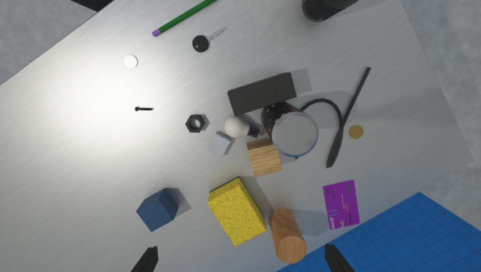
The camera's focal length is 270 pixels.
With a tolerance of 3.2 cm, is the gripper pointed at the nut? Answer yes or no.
No
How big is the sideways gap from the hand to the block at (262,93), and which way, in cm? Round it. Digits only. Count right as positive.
3
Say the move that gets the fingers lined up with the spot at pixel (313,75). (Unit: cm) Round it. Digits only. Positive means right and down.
(11, -10)
